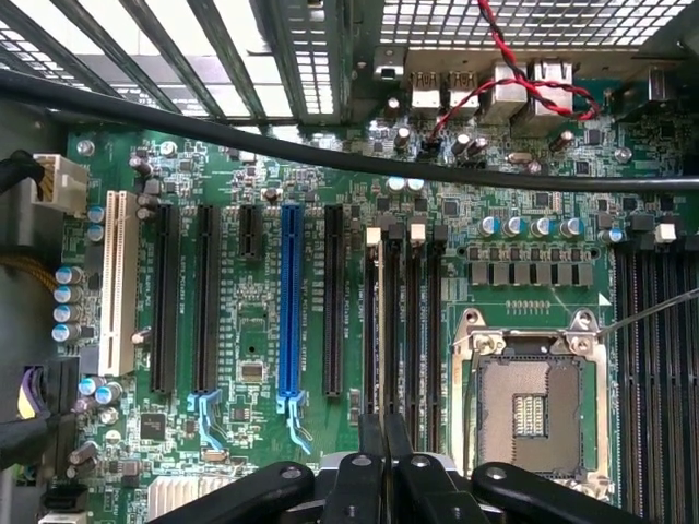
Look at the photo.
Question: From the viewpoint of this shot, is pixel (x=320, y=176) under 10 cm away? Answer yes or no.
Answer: No.

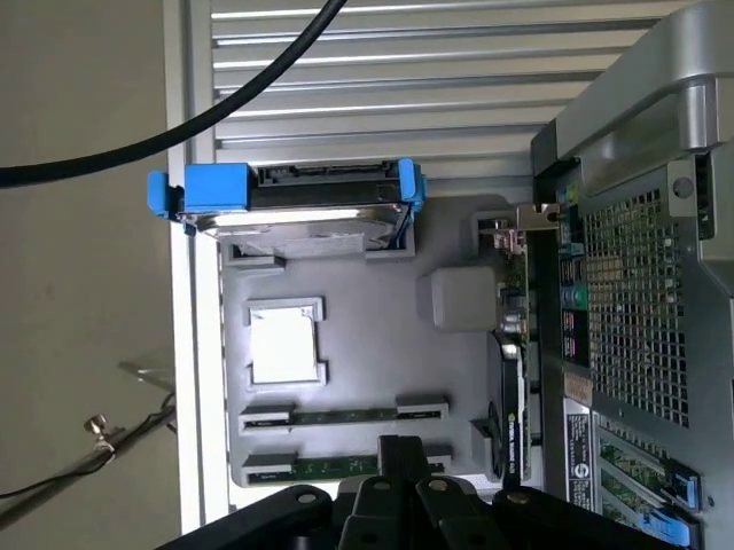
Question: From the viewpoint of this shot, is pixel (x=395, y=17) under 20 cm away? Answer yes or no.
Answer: No.

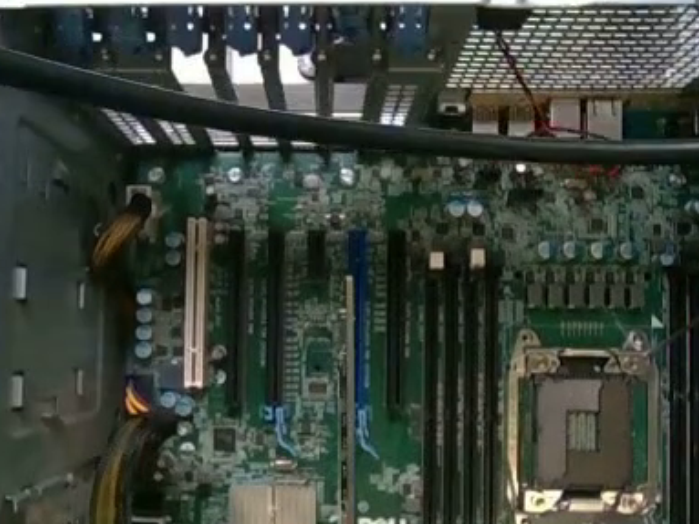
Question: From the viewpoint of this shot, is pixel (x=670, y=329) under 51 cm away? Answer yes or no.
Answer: Yes.

